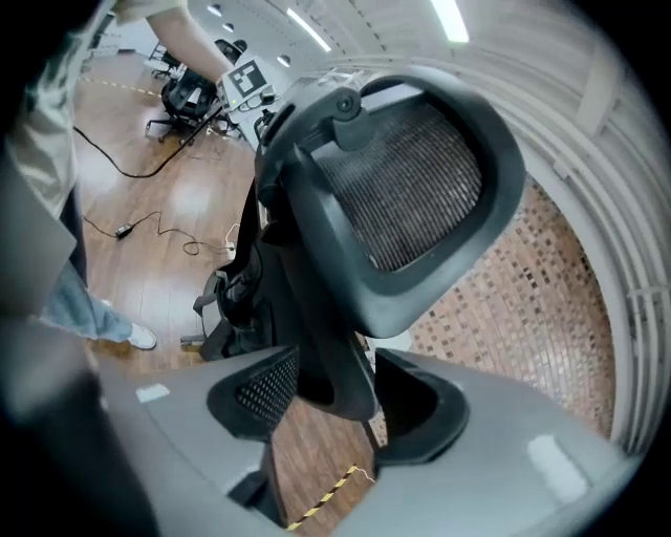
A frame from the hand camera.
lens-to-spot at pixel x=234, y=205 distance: 138.4 cm
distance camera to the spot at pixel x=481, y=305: 86.0 cm
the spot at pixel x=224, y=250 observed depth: 109.1 cm
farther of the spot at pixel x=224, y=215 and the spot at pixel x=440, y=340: the spot at pixel x=224, y=215
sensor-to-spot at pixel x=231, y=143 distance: 181.0 cm
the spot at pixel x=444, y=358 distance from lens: 93.8 cm
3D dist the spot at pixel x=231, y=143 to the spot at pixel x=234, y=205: 152.8 cm
